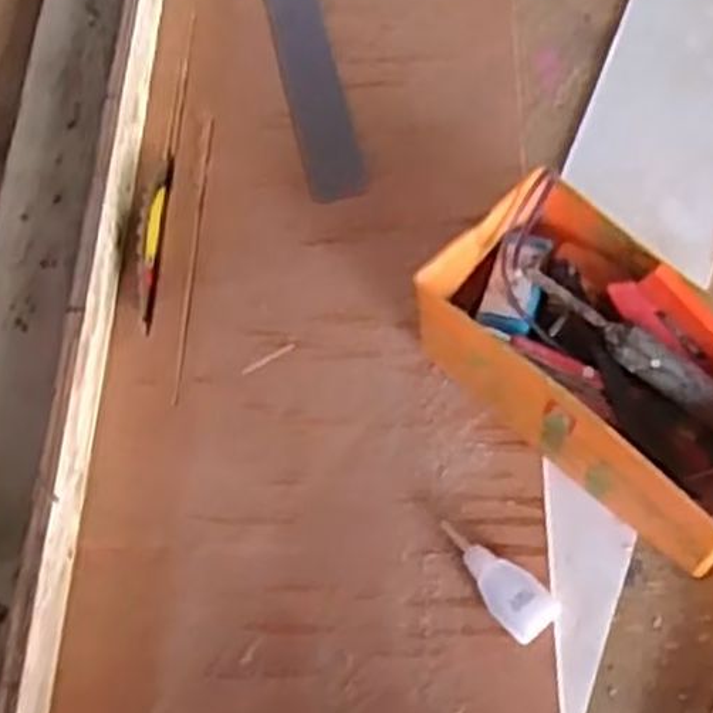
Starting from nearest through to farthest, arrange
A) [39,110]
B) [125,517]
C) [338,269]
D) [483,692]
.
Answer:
[483,692], [125,517], [338,269], [39,110]

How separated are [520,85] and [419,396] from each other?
11.00 inches

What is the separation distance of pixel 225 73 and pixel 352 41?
0.103m

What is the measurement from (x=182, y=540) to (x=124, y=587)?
0.043 metres

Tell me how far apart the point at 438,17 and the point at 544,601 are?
0.488 m

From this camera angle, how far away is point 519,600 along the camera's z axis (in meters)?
0.608

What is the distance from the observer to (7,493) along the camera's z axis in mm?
676

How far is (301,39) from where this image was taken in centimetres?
87.2

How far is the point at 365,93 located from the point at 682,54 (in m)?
0.245

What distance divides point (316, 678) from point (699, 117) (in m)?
0.492

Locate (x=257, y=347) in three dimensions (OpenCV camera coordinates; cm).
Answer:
(-6.5, -0.6, 73.3)

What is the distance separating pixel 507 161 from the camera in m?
0.794

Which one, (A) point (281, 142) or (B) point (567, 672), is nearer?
(B) point (567, 672)

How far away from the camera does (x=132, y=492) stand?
26.97 inches

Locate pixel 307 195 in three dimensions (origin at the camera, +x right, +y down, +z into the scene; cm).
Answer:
(-3.4, -11.5, 78.8)

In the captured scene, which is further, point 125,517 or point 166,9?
point 166,9

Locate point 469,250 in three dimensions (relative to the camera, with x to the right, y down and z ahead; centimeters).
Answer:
(6.9, -6.4, 65.4)

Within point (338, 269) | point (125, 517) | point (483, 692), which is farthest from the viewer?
point (338, 269)

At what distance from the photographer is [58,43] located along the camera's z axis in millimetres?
870

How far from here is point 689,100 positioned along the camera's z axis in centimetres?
80.4

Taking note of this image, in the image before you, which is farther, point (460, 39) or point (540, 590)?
point (460, 39)

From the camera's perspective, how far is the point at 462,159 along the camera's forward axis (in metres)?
0.797

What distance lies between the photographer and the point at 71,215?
0.787 m
